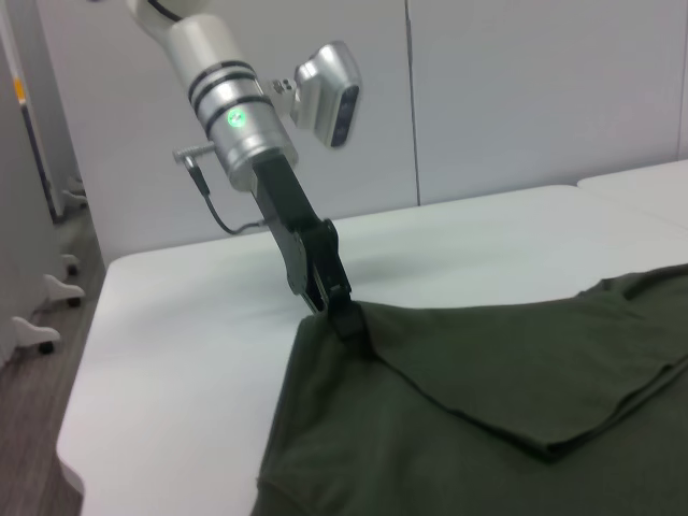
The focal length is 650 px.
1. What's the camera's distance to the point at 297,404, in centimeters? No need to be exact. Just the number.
42
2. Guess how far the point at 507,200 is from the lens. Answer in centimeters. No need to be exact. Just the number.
83
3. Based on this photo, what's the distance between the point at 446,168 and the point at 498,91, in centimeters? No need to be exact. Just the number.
11
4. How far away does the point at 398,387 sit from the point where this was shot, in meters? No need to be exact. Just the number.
0.42
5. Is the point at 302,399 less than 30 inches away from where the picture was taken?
yes
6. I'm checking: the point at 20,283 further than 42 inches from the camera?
yes
